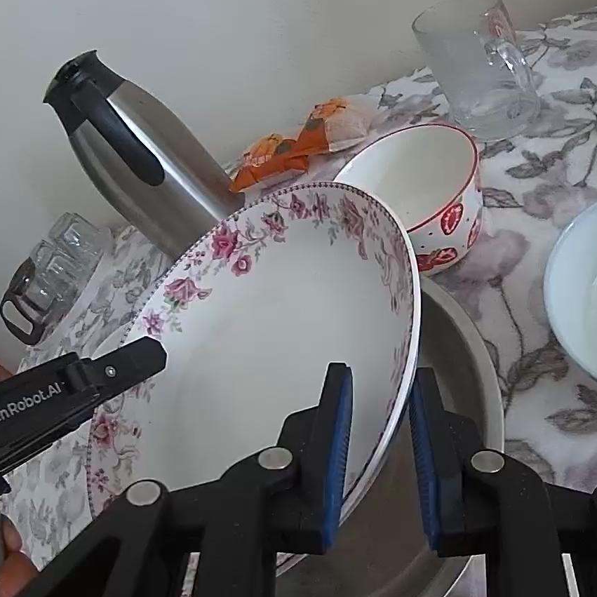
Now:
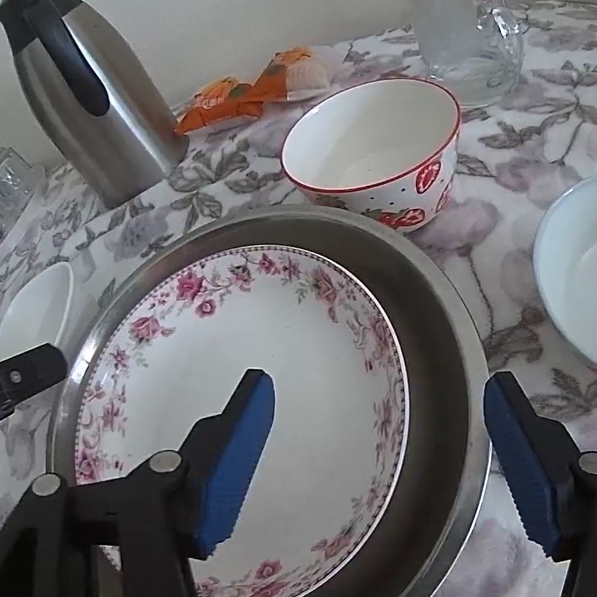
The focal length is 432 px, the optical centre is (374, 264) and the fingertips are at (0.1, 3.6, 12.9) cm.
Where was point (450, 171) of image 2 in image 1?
[476, 209]
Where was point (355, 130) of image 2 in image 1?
[385, 182]
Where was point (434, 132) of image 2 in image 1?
[453, 177]
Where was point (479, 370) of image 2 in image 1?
[492, 391]
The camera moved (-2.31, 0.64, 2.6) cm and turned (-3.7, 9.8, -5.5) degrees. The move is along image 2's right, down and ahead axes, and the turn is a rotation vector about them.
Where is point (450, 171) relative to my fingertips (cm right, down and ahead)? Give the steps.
Same point in image 1: (476, 209)
Lens distortion: small
Corrected for the turn = (476, 209) rotated by (3.7, -9.8, 5.5) degrees = (407, 189)
Disparity in x = 407 - 450 = -43 px
Pixels from centre = 407 - 374 = 33 px
Depth = (focal length · move right - pixels from centre · move ahead) / disparity = (432 · (-2.31) - 33 · 2.6) / (-43) = (-997.92 - 85.8) / (-43) = -1083.72 / (-43) = 25.2 cm
Right of the camera = (x - centre x) · depth / focal length = (450 - 374) · 25.2 / 432 = 4.4 cm
Down from the camera = (y - centre y) · depth / focal length = (171 - 264) · 25.2 / 432 = -5.4 cm
Offset = (right, down, depth) - fingertips = (4.4, -5.4, 25.2) - (0.1, 3.6, 12.9) = (4.3, -9.0, 12.3) cm
Between the fingers? no
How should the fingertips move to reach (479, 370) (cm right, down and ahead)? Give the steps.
Same point in image 1: (492, 391)
Lens distortion: small
Corrected for the turn = (492, 391) rotated by (3.7, -9.8, 5.5) degrees = (404, 365)
Disparity in x = 404 - 479 = -75 px
Pixels from centre = 404 - 374 = 30 px
Depth = (focal length · move right - pixels from centre · move ahead) / disparity = (432 · (-2.31) - 30 · 2.6) / (-75) = (-997.92 - 78) / (-75) = -1075.92 / (-75) = 14.3 cm
Right of the camera ≈ 3.6 cm
Down from the camera ≈ 3.7 cm
Offset = (right, down, depth) - fingertips = (3.6, 3.7, 14.3) - (0.1, 3.6, 12.9) = (3.5, 0.1, 1.4) cm
Between the fingers? maybe
